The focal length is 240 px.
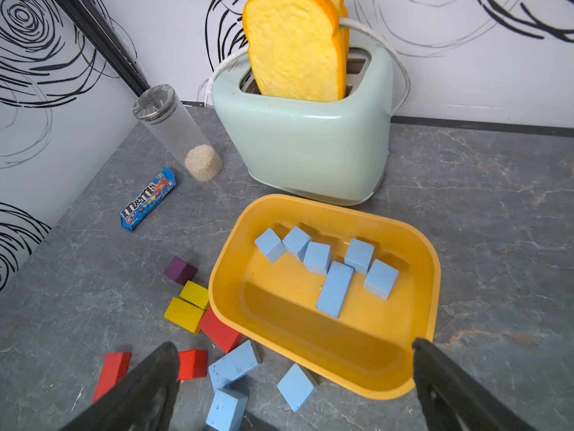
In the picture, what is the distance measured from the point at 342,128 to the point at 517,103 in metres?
0.318

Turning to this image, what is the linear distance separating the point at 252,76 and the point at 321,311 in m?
0.289

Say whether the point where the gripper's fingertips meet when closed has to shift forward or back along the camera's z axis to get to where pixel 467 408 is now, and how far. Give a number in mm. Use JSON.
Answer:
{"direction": "back", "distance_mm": 31}

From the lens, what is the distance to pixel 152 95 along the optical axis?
1.222 ft

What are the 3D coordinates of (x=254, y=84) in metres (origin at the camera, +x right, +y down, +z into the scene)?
(-0.041, -0.157, 0.310)

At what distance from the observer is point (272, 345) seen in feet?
0.799

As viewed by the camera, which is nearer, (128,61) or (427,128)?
(427,128)

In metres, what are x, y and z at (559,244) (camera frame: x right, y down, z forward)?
(0.316, 0.032, 0.267)

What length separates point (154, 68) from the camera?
653 millimetres

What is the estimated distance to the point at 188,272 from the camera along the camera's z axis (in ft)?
1.220

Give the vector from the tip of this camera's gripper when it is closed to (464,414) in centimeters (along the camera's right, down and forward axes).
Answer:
(4.6, 0.2, -3.0)

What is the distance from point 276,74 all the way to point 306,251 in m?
0.198

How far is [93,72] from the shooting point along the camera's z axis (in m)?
0.610

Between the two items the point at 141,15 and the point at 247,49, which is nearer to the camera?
the point at 247,49

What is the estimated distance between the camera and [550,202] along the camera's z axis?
289mm

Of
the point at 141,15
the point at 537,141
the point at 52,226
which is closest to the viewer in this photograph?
the point at 537,141

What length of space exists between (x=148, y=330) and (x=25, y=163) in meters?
0.479

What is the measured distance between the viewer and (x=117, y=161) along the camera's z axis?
599 mm

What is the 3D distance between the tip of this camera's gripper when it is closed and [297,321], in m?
0.225

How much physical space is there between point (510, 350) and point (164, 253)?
0.484 metres

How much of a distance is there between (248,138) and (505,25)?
1.158 ft

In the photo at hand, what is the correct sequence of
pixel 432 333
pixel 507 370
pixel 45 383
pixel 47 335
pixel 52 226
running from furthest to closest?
pixel 52 226
pixel 47 335
pixel 45 383
pixel 507 370
pixel 432 333

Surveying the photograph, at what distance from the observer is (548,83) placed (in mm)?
315

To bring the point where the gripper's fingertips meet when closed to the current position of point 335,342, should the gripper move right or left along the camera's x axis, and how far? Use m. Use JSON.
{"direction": "right", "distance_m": 0.054}

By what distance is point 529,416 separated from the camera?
8.47 inches

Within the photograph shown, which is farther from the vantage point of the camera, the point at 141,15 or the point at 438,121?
the point at 141,15

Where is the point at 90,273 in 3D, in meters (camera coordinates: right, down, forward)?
(-0.358, 0.099, 0.452)
